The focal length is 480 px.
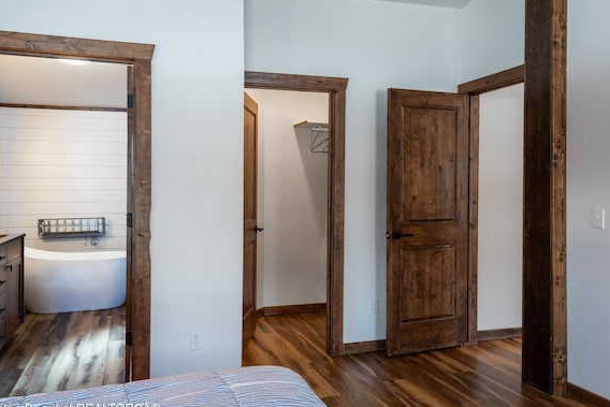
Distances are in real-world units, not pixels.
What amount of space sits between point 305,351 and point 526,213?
6.28 feet

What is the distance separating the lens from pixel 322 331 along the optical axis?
436 cm

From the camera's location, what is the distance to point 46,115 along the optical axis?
5720 mm

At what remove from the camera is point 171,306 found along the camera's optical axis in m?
2.83

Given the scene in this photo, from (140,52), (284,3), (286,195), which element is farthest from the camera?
(286,195)

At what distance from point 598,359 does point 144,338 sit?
259 centimetres

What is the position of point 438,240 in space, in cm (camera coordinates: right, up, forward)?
(106, -29, 383)

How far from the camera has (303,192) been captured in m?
4.97

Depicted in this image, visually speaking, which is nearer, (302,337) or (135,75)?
(135,75)

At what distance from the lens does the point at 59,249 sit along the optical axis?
19.2 ft

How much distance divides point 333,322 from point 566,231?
1.74m

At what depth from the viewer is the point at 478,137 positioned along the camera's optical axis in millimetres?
4009

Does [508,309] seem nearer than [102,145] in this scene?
Yes

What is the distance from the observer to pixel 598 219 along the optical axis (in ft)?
9.04

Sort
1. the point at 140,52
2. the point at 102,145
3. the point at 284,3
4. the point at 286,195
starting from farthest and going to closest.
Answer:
the point at 102,145 → the point at 286,195 → the point at 284,3 → the point at 140,52

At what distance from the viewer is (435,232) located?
382 centimetres

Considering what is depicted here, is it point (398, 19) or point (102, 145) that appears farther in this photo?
point (102, 145)

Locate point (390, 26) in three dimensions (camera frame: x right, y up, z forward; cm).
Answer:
(69, 143, 388)

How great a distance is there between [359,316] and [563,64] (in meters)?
2.26

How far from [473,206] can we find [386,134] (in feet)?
3.08

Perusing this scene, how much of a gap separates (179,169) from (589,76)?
2437 mm

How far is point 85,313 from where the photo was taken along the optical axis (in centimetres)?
479

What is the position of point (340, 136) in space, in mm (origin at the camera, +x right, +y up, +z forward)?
(275, 512, 3675)
